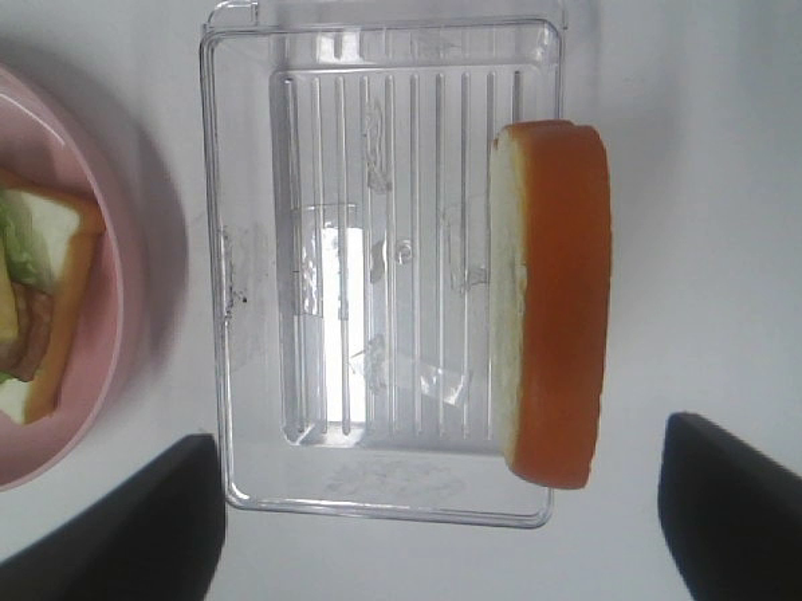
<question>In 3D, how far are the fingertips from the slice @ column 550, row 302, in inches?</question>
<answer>2.2 inches</answer>
